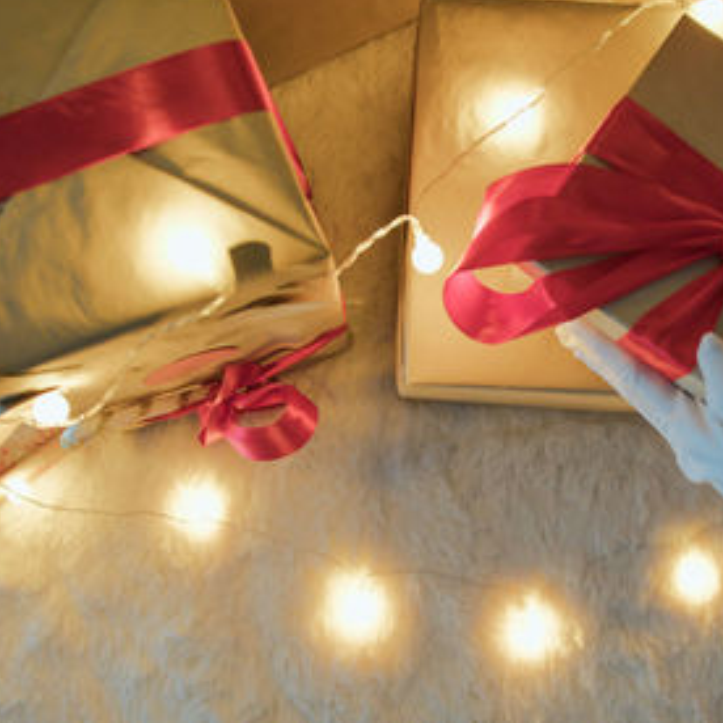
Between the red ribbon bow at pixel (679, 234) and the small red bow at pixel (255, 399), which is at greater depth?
small red bow
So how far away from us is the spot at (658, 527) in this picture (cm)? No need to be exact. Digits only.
67
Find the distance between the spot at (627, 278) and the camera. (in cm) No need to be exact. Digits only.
46
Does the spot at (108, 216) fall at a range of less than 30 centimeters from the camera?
No
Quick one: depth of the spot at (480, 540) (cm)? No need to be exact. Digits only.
66
